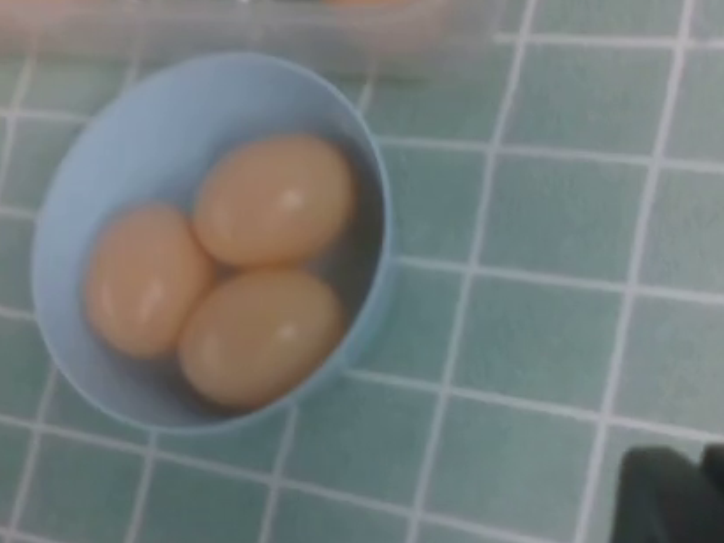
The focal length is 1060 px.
[INFO] blue bowl (x, y): x=85, y=224
[INFO] estimated depth of the spot at pixel x=453, y=453: 13 inches
